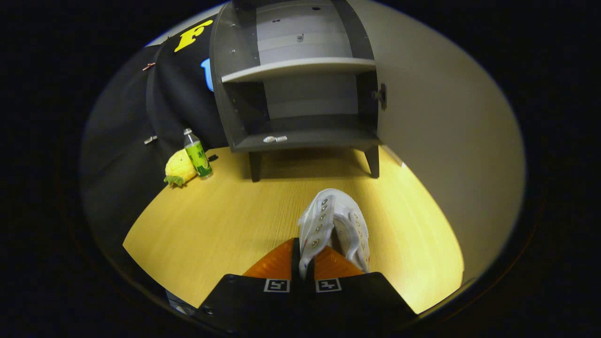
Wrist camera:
depth offset the point at (268, 123) relative to the point at (378, 258) (centimeters) = 30
Distance (the point at (378, 258), the point at (272, 255)) (centimeters) = 18
measured depth of the point at (409, 265) (centimeters) = 15
